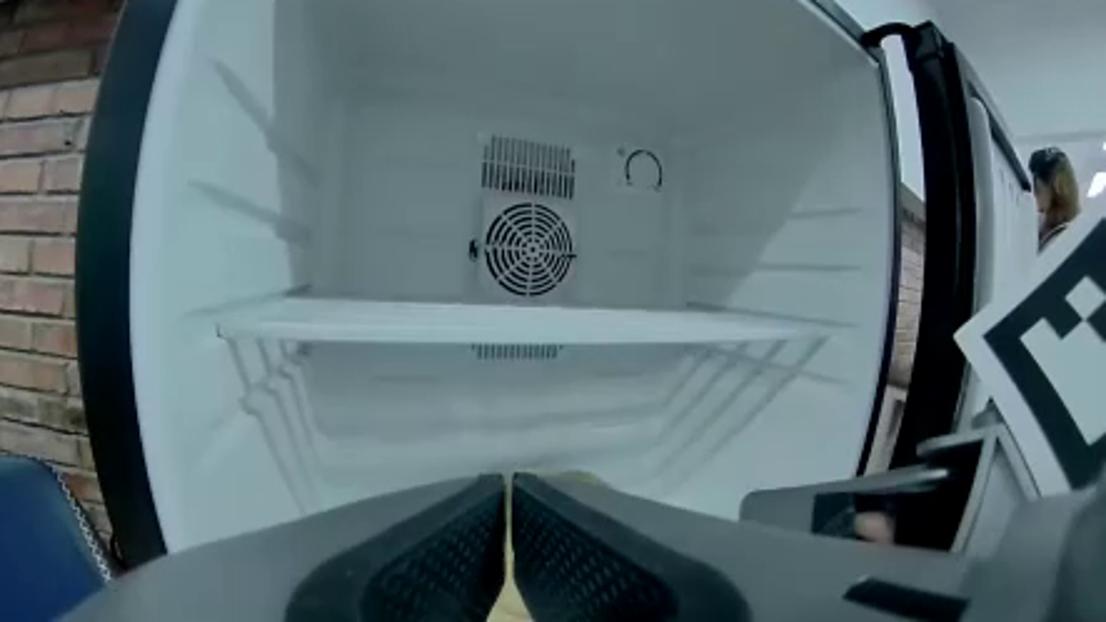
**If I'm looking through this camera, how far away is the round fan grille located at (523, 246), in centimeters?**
32.8 centimeters.

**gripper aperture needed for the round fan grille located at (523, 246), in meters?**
0.083 meters.

